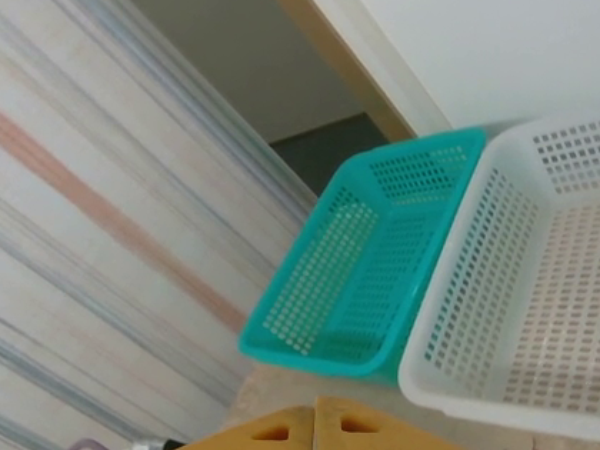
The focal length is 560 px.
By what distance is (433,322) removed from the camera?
0.540m

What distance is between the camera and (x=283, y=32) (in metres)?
2.819

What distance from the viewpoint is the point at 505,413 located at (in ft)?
1.370

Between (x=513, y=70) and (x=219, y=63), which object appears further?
(x=219, y=63)

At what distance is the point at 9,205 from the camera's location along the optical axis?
739mm

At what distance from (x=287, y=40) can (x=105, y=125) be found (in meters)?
2.185

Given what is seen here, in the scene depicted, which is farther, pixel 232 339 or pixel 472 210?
pixel 232 339

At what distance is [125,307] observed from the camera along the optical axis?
82.3cm

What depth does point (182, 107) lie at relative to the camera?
35.71 inches

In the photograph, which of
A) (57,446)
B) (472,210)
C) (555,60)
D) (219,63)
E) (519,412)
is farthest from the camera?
(219,63)

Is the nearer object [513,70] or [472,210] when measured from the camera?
[472,210]

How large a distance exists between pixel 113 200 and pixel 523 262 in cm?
56.6

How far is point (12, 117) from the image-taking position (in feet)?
2.456

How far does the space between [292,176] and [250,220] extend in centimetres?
11.1

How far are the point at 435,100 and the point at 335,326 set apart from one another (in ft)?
1.167

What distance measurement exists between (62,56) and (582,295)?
28.75 inches

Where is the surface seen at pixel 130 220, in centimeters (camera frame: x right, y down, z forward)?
(-25.1, -0.6, 84.0)

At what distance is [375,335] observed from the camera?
28.38 inches

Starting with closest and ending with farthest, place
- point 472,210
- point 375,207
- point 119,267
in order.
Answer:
point 472,210, point 119,267, point 375,207

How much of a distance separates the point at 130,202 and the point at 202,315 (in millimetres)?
210

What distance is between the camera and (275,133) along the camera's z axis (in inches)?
140.37

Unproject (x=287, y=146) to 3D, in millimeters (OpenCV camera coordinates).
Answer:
(-76, -503, 3620)

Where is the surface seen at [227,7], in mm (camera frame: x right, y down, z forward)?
(-363, -1094, 2837)
